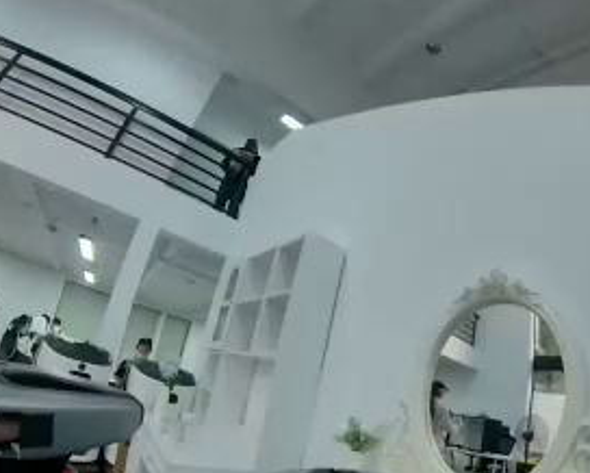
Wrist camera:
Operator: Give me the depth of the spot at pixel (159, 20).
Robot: About 443.5 cm.
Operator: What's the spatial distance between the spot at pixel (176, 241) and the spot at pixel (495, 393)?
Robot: About 370.5 cm.
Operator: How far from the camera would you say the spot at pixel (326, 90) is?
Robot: About 539.1 cm.
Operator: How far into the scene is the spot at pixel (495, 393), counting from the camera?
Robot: About 78.6 cm.
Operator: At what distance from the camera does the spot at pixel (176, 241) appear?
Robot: About 387.4 cm.
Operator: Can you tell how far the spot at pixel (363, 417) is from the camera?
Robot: About 112.8 cm.
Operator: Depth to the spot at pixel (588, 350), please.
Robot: About 60.6 cm.
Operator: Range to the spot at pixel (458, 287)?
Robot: About 106.1 cm.
